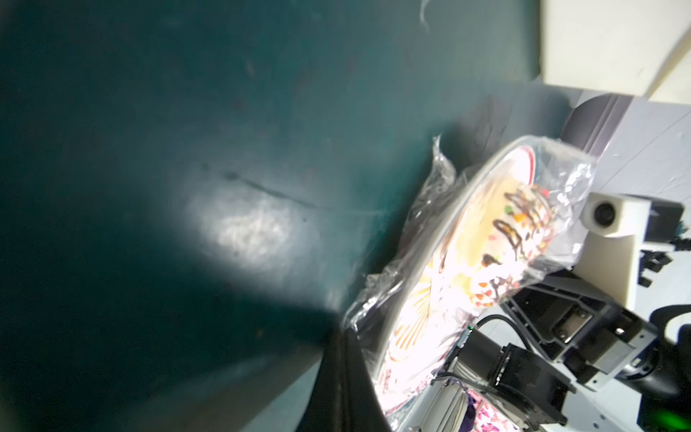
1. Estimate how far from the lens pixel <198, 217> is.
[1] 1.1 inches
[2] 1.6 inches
2
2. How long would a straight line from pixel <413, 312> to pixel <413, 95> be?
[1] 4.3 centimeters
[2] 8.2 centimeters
2
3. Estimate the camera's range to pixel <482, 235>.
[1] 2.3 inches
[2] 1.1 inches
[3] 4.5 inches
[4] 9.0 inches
3
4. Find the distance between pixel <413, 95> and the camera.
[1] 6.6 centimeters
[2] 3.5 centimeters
1
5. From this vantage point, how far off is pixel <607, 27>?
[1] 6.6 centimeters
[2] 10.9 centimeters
2
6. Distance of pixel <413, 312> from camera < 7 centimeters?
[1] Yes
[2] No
2
